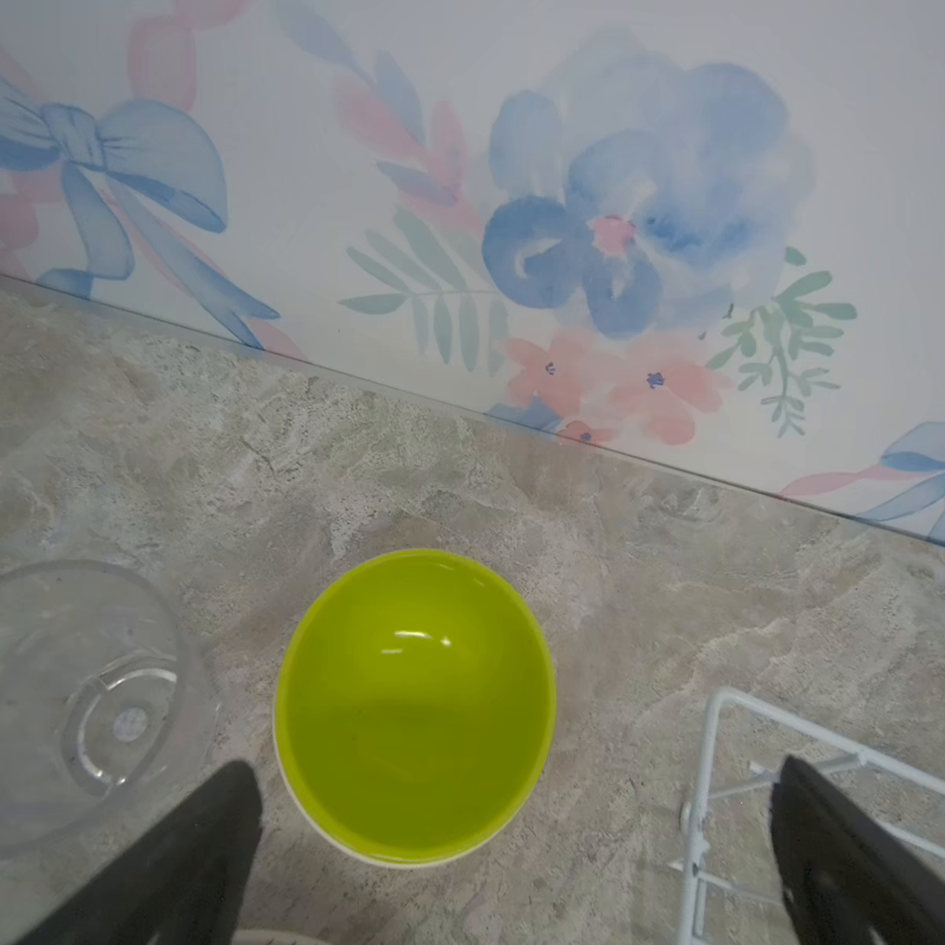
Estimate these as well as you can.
Width of the lime-green plastic bowl please. -> 113 mm
